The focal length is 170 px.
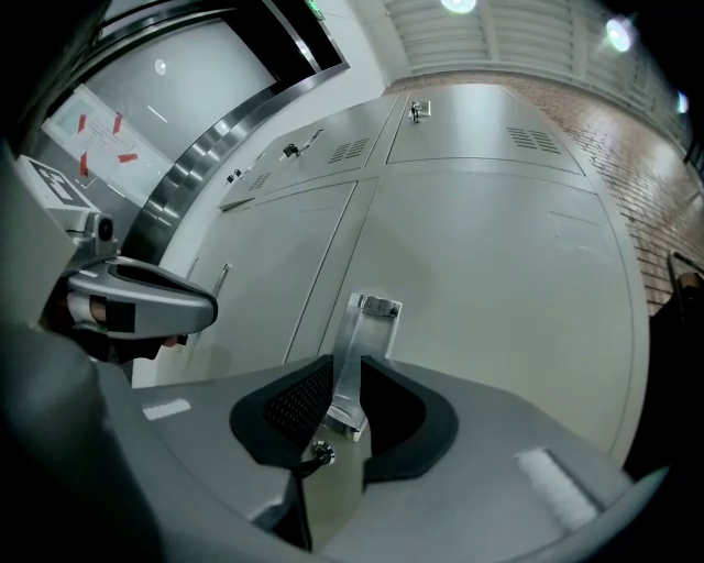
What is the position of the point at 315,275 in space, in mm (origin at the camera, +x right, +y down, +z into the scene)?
(-37, 0, 170)

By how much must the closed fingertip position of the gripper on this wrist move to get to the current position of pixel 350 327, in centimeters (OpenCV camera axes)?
(0.6, -1.1, 2.4)

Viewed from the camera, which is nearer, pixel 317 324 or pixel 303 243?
pixel 317 324

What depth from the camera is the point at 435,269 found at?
0.394 feet

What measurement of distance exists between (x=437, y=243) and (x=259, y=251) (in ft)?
0.802

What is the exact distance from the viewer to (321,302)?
15.3cm

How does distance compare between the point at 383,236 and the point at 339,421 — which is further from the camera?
the point at 383,236

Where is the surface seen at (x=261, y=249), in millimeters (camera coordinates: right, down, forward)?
(-141, -42, 241)

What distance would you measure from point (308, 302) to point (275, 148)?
2.139 feet

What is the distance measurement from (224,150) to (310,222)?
68.1cm

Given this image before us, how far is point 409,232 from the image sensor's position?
142mm

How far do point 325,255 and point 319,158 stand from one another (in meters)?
0.250

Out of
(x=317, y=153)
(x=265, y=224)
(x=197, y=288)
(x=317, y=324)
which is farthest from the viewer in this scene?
(x=317, y=153)

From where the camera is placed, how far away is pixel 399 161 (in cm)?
19.2

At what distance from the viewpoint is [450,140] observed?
17.0cm

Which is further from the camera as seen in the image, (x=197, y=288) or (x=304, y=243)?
(x=304, y=243)

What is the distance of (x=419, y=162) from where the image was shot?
0.176 m

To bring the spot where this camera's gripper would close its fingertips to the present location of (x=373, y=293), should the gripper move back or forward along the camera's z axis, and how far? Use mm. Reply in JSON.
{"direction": "forward", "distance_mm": 28}

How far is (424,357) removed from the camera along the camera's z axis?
3.90 inches

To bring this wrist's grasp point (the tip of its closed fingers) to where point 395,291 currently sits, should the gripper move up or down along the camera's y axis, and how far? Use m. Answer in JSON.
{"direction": "up", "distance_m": 0.040}

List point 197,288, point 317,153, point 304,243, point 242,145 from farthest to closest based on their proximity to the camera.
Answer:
1. point 242,145
2. point 317,153
3. point 304,243
4. point 197,288

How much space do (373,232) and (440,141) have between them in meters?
0.177

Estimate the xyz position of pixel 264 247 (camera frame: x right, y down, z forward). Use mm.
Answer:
(-133, -42, 237)

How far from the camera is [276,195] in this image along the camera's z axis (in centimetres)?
30.4

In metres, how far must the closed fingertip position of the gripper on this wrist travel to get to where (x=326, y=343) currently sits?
0.030

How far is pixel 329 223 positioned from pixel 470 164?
0.591 ft

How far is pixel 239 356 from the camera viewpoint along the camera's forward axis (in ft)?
0.556
